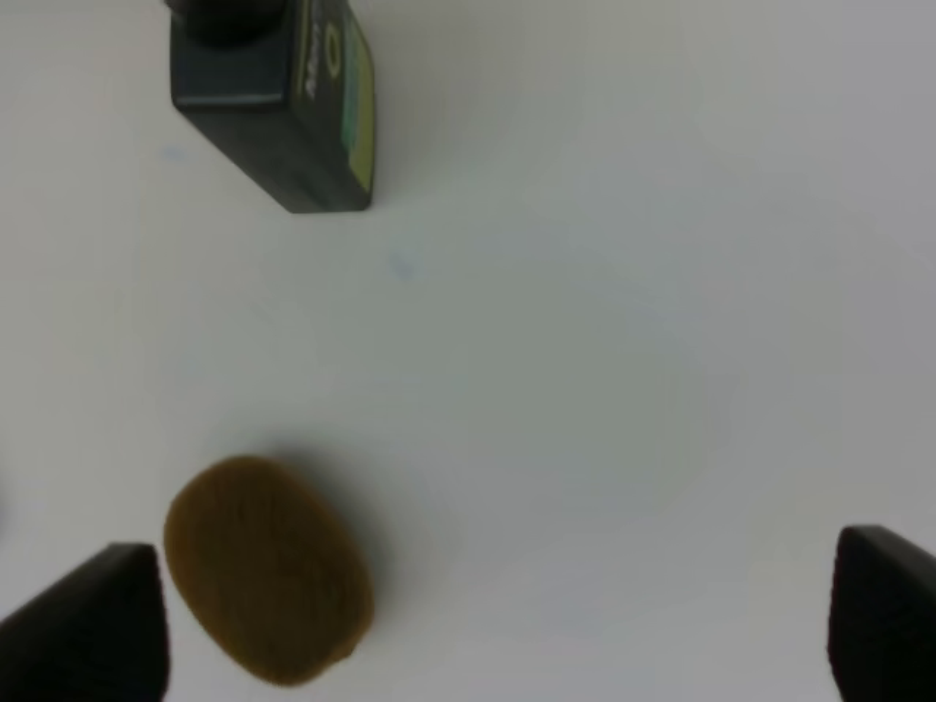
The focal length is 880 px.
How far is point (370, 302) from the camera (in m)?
0.344
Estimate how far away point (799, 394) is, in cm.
32.1
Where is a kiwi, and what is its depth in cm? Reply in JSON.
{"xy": [271, 572], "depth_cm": 29.6}
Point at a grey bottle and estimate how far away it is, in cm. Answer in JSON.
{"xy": [280, 103], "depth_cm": 23.5}
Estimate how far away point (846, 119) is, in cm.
33.4
